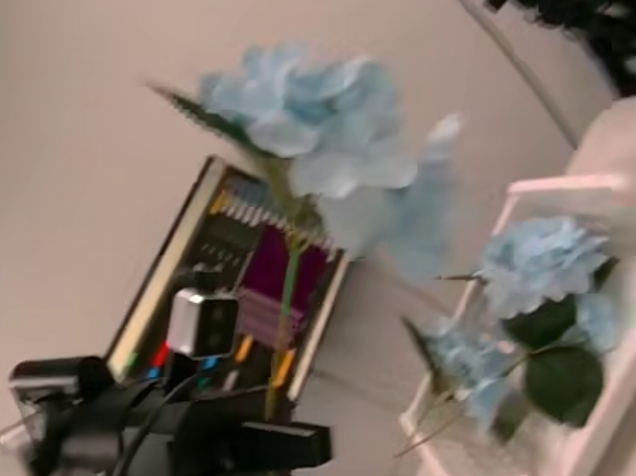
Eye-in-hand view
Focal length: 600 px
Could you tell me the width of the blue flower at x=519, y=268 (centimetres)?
14.5 cm.

